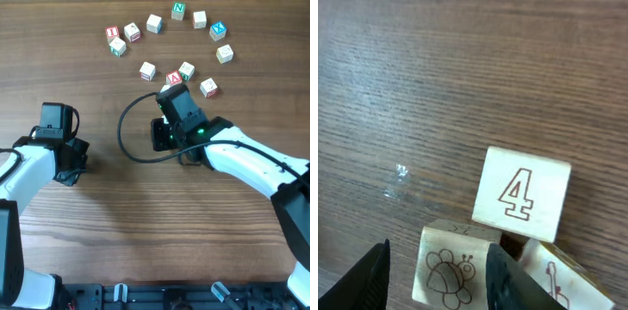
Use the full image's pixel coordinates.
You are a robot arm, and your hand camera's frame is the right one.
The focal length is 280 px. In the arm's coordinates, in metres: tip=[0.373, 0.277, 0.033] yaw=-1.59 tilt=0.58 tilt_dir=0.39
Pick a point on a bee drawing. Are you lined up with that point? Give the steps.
Bee drawing: at (449, 274)
Spot straight below the gripper: (445, 248)
Offset right in the picture ≈ 0.001 m
Offset up in the picture ≈ -0.010 m
Picture right, in the arm's axes = (cos(yaw), sin(yaw)) = (cos(-1.59), sin(-1.59)) = (-0.019, -1.000)
Picture up, in the arm's axes = (-sin(yaw), cos(yaw)) = (1.000, -0.019)
Move = offset right · picture right + offset up · picture up = 0.001 · (-0.019, -1.000) + (-0.010) · (1.000, -0.019) = (-0.010, -0.001) m
New position = tip + move = (0.373, 0.277) + (-0.010, -0.001) = (0.363, 0.276) m
Distance to move = √((-0.010)² + (-0.001)²) = 0.010 m
Lined up (within 0.02 m)? 0.010 < 0.02, so yes
